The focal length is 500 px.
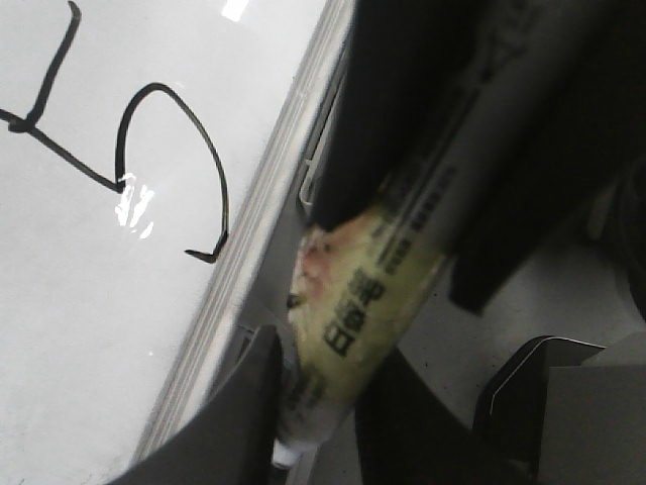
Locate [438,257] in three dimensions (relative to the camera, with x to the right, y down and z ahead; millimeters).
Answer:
(16, 5, 71)

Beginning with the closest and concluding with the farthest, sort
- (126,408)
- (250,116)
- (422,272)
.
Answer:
1. (422,272)
2. (126,408)
3. (250,116)

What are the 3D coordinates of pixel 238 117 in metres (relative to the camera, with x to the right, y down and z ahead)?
(-0.042, -0.052, 0.246)

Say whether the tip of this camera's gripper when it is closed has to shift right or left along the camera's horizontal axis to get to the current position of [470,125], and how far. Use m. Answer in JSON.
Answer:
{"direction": "right", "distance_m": 0.018}

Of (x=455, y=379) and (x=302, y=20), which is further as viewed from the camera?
(x=455, y=379)

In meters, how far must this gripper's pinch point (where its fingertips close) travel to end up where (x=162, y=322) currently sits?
0.116

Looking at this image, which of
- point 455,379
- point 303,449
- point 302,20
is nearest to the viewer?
point 303,449

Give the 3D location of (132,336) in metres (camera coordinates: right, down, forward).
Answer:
(-0.077, 0.046, 0.202)

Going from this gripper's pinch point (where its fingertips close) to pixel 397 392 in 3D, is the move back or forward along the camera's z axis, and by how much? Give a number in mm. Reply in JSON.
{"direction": "back", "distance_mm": 31}

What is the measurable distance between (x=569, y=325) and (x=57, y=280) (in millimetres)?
1078

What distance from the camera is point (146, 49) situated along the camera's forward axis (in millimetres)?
226

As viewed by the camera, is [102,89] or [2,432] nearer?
[2,432]

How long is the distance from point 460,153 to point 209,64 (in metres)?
0.205

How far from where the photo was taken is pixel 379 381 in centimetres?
8.8

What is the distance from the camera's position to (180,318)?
214 mm

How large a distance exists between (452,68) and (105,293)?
0.180m

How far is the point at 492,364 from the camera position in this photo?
1022mm

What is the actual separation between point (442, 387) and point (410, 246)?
101.9 centimetres

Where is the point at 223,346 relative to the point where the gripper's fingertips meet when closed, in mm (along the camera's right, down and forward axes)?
(-43, 21, 101)

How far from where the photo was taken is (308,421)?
3.86 inches

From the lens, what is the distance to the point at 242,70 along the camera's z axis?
251mm

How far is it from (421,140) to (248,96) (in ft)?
0.662

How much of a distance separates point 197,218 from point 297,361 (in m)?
0.145

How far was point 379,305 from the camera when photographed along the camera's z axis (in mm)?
78

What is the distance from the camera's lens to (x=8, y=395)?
0.177 m

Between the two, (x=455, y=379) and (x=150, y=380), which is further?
(x=455, y=379)

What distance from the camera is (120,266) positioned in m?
0.204
